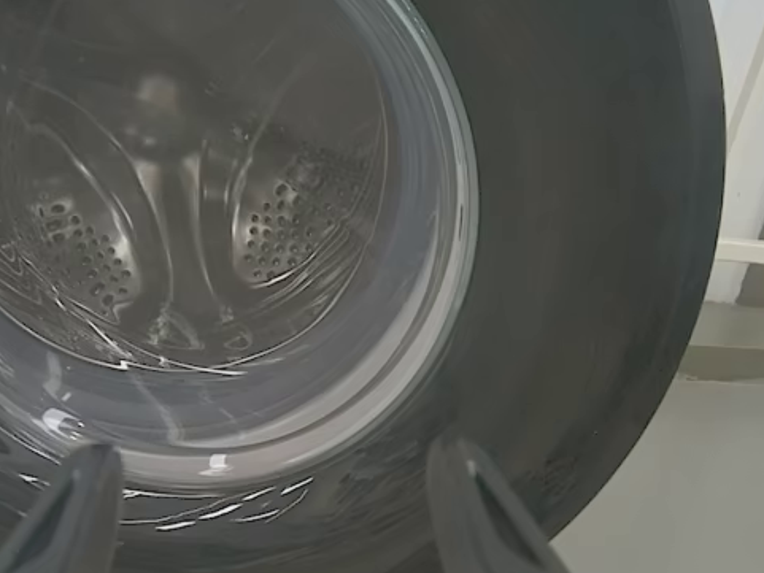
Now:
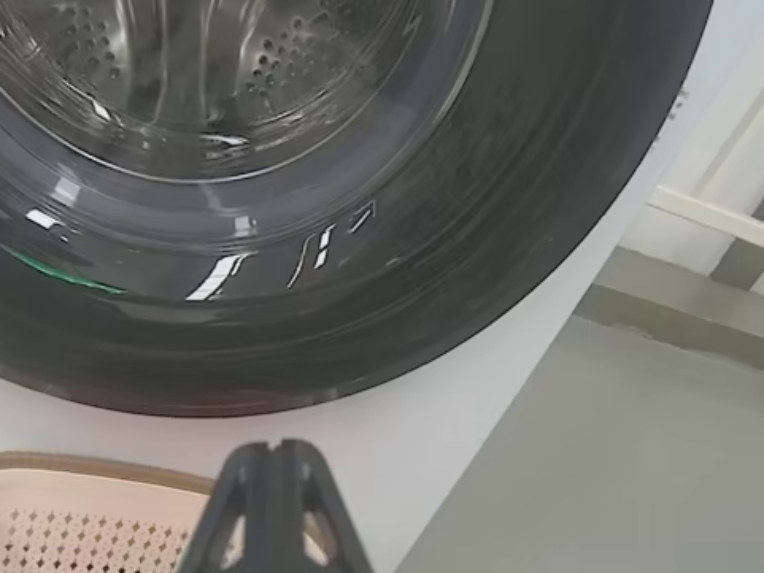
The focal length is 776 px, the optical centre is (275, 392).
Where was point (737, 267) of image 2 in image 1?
[760, 287]
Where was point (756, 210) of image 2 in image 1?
[761, 231]
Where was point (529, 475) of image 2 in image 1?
[609, 547]
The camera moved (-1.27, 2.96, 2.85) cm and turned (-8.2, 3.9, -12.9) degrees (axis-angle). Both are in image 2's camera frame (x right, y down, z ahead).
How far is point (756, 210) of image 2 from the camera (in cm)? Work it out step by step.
Match in image 1: (761, 231)
Lens distortion: small
With the camera's turn undone = (761, 231) rotated by (8.2, -3.9, 12.9) degrees = (739, 229)
Parallax in y = 229 − 210 = 19 px
Pixels from centre = 229 − 392 = -163 px
Depth = (focal length × move down − pixels from centre × move ahead) / parallax = (776 × 2.96 − (-163) × 2.85) / 19 = (2296.96 − (-464.55)) / 19 = 2761.51 / 19 = 145.3 cm
